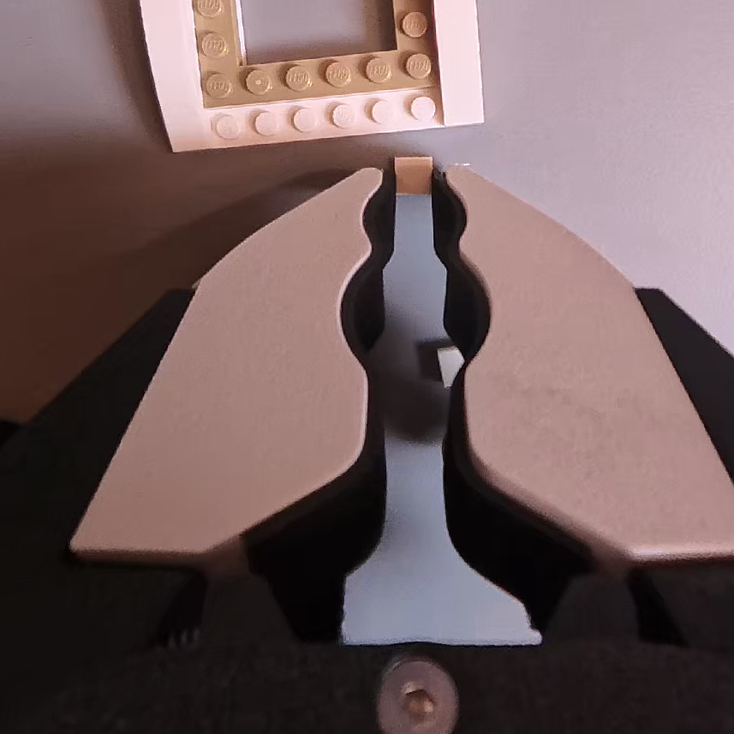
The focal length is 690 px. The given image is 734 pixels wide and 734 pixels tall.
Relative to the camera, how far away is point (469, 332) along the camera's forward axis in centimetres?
10.3

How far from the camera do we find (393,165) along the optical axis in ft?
0.46

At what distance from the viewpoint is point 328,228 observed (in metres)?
0.11

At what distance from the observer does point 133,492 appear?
0.07 metres

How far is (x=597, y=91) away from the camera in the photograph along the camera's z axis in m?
0.13

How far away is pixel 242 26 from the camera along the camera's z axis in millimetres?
135

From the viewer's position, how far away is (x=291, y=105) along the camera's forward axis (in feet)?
0.44

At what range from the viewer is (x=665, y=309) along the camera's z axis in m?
0.09

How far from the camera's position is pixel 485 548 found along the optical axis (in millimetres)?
79
